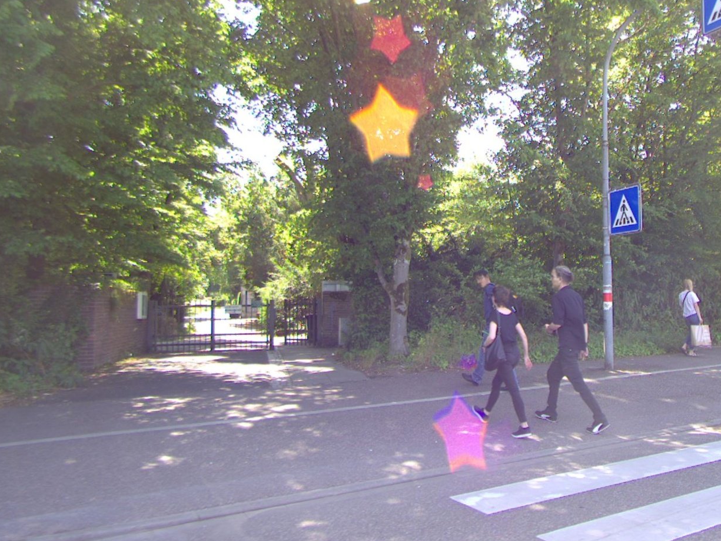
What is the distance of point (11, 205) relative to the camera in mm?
9216

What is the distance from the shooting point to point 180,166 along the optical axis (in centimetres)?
1046

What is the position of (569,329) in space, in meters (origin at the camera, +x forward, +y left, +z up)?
(6.47, -2.42, -0.66)

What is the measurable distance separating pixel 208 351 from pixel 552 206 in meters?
8.42

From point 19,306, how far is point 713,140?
675 inches

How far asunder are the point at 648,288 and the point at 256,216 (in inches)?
1027

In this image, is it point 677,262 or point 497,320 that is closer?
point 497,320

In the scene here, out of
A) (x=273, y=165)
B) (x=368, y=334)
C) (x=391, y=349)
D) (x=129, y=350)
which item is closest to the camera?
(x=391, y=349)

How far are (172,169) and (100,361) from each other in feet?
12.2

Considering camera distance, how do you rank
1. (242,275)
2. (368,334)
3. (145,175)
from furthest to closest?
(242,275) > (368,334) > (145,175)

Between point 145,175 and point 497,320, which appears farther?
point 145,175

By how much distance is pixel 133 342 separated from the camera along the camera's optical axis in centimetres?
1482

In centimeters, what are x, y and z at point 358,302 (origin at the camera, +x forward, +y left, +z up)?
(1244, 1, -65)

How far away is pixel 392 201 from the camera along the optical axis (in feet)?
36.0

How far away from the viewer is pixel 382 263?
11.7 meters

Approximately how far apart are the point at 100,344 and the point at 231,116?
5.40 m

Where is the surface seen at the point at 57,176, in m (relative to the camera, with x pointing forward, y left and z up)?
(9.04, 4.28, 1.30)

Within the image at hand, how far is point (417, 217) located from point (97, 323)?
6237mm

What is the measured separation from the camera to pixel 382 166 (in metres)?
10.7

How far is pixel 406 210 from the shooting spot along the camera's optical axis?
10650mm

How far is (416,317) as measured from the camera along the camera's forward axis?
12699 mm

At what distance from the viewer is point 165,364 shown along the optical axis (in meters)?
11.1

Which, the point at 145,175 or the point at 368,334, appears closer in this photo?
the point at 145,175
